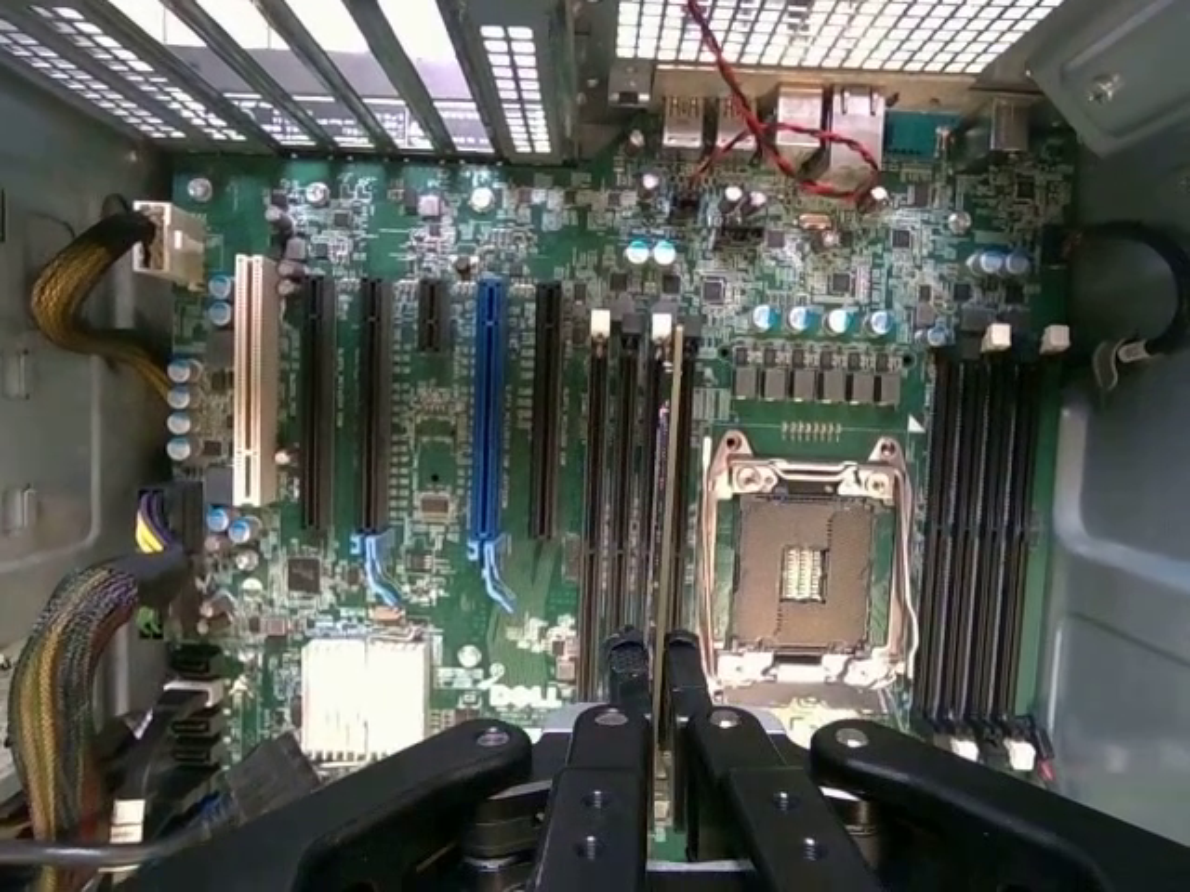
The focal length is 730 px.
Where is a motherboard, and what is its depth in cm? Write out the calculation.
Location: (506, 417)
Edge pixels: (174, 463), (1055, 418)
Size in pixels = sqrt((1055 - 174)**2 + (463 - 418)**2) = 882 px
True size ~ 31.8 cm
Depth = focal length * true size / size in pixels = 730 * 31.8 / 882 = 26.3 cm
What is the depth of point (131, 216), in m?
0.207
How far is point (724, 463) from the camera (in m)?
0.262
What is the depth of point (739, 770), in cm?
9.3
